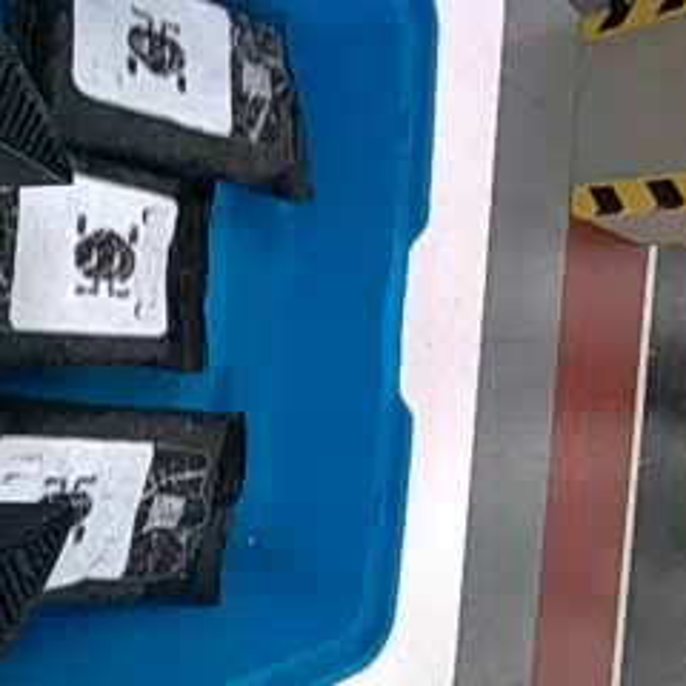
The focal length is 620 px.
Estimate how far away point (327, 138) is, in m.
0.318
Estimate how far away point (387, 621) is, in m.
0.291
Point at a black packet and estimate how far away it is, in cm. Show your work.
Position in the image: (147, 464)
Endpoints: (62, 600), (88, 407)
Size in the image = sqrt((88 - 62)**2 + (600 - 407)**2) = 195 px
True size ~ 7.5 cm
Distance = focal length * true size / size in the image = 620 * 7.5 / 195 = 23.8 cm
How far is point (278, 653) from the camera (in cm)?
26.4
